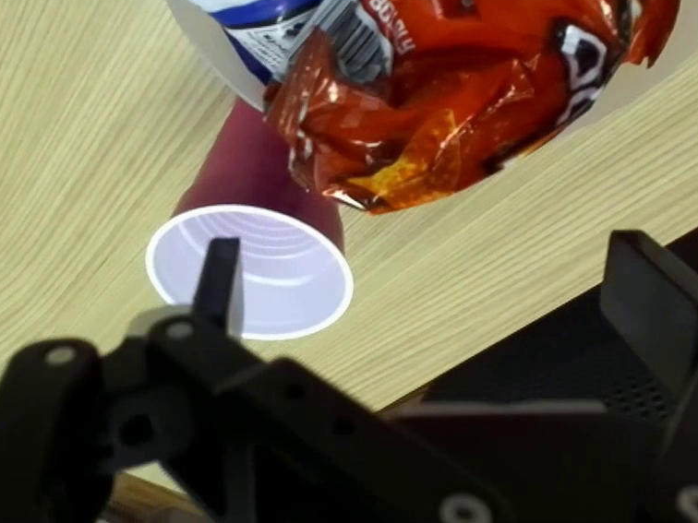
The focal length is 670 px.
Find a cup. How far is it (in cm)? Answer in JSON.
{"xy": [243, 203], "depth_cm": 27.5}
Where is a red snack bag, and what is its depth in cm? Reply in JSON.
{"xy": [477, 25], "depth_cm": 18.2}
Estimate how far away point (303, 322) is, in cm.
32.8
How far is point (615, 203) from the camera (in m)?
0.398
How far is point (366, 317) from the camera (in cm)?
50.4
